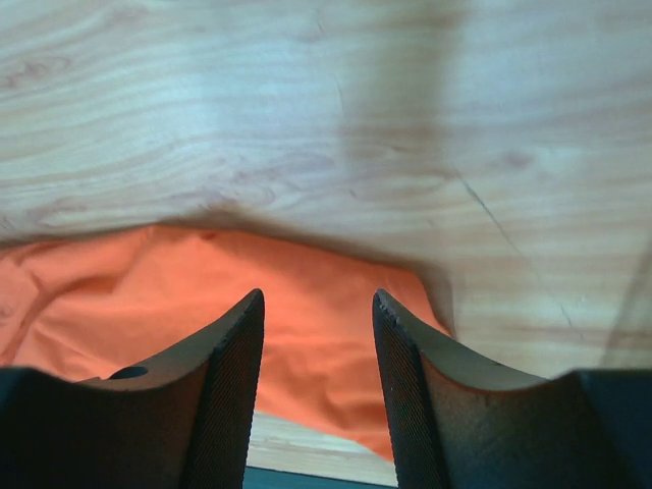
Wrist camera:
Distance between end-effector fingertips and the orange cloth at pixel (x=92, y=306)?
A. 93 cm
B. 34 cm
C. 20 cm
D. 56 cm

C

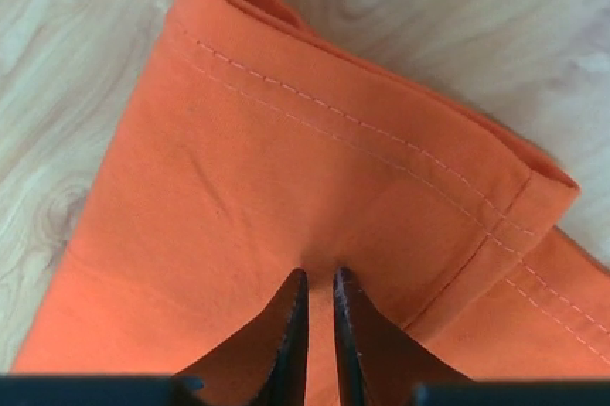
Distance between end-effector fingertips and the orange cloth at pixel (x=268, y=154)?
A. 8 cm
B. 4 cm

B

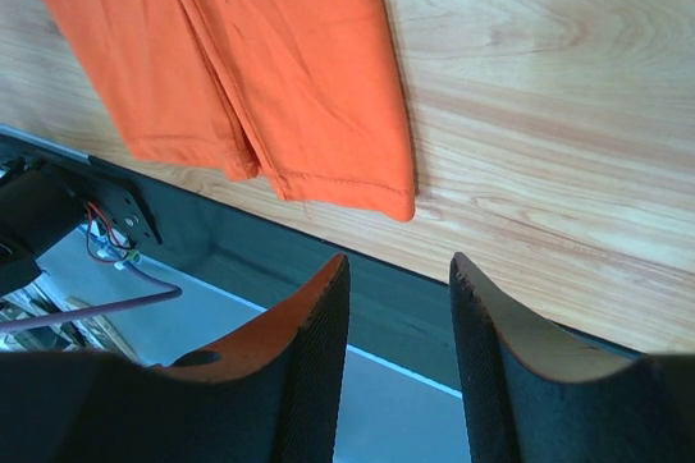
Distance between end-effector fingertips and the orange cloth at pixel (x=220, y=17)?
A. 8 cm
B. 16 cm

B

